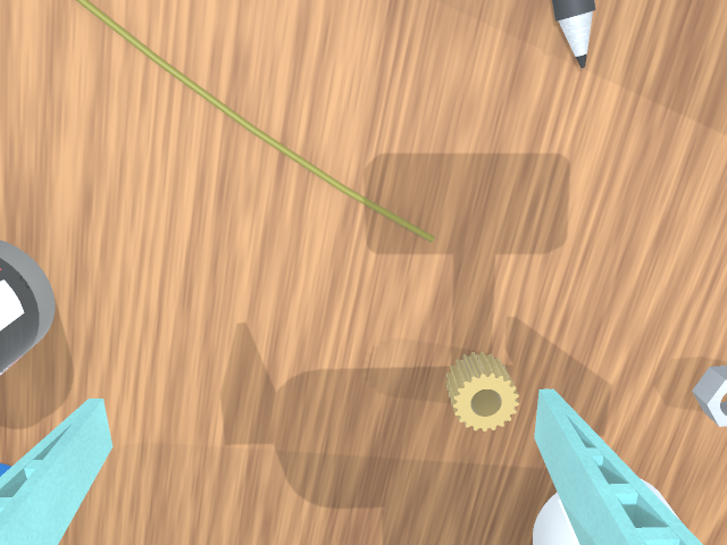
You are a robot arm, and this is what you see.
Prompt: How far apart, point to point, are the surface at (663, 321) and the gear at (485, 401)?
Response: 9.3 cm

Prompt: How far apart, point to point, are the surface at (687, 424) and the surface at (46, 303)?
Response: 31.6 cm

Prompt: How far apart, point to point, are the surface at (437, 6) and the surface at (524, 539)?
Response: 27.3 cm

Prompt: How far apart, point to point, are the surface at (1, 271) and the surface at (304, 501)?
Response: 18.2 cm

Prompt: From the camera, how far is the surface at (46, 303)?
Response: 26.9 cm

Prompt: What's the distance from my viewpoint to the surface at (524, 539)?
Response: 32.7 cm

